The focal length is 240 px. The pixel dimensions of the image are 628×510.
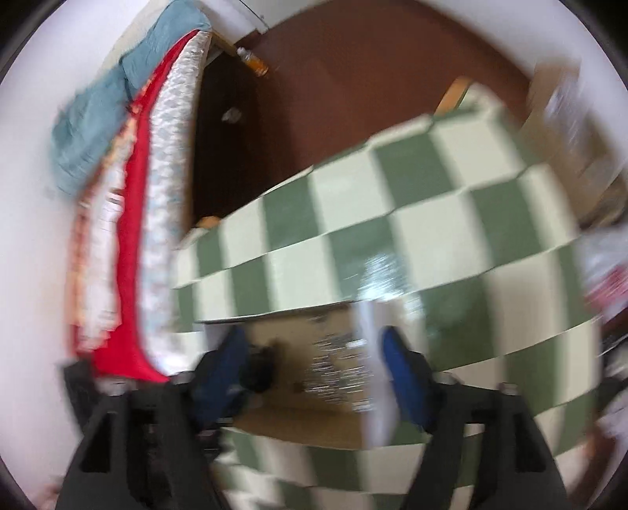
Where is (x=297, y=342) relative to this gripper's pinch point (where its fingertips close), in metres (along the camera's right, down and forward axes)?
(-0.017, 0.047, 0.126)

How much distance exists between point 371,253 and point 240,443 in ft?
1.086

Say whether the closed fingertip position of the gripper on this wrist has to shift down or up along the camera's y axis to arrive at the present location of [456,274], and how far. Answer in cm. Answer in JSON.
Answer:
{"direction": "up", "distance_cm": 2.9}

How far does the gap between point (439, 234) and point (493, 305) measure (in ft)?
0.272

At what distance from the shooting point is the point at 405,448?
0.601 ft

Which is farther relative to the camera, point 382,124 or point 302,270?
point 382,124

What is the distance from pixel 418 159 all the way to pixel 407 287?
0.130 meters

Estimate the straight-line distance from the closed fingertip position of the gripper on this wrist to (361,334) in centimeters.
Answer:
10.9

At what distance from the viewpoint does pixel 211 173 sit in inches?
42.49

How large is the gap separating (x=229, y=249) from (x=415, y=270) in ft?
0.790

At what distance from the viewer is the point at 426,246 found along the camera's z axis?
8.02 inches

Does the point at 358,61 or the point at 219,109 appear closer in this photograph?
the point at 358,61

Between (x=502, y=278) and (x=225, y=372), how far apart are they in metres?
0.220

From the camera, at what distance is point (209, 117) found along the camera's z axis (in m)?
1.217

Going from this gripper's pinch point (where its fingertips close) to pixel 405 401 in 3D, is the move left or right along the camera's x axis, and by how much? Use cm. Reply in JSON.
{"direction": "right", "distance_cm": 3.1}

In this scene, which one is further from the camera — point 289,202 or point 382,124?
point 382,124

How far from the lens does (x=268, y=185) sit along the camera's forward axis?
88.8 cm

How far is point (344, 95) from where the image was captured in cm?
78.1

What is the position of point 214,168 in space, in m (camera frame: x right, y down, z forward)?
(-0.492, -0.491, 1.078)

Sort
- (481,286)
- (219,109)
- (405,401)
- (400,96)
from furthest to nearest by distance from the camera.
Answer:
(219,109), (400,96), (481,286), (405,401)

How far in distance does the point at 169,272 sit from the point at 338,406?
404 mm

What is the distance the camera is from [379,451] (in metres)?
0.195

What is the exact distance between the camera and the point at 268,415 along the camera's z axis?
0.238 meters

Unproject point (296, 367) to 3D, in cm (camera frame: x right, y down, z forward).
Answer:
(-1.7, 11.1, 25.2)

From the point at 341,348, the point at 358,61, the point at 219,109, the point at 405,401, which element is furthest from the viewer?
the point at 219,109

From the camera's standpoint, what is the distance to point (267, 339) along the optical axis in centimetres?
27.5

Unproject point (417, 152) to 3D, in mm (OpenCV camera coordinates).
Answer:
(108, -117, 213)
